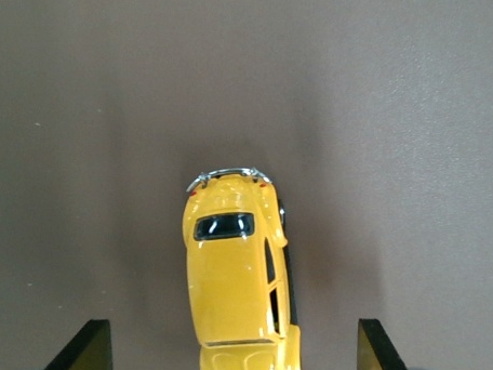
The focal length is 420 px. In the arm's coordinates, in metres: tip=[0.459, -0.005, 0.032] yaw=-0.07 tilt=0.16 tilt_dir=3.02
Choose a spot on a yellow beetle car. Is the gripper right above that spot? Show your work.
Yellow beetle car: pixel (239, 295)
Spot straight below the gripper: (239, 318)
Gap right in the image ~ 0.000 m
Gap up in the image ~ 0.010 m
Image right, in the arm's axes = (cos(yaw), sin(yaw)) = (cos(-0.07), sin(-0.07)) = (0.998, -0.070)
Image up, in the arm's axes = (-sin(yaw), cos(yaw)) = (0.070, 0.998)
Move = gap right * image right + gap up * image up = 0.000 * (0.998, -0.070) + 0.010 * (0.070, 0.998) = (0.001, 0.010) m
New position = tip + move = (0.459, -0.005) + (0.001, 0.010) = (0.460, 0.005) m
Length of the move = sqrt(0.001**2 + 0.010**2) = 0.010 m
Lined up (within 0.02 m)? 0.010 < 0.02, so yes
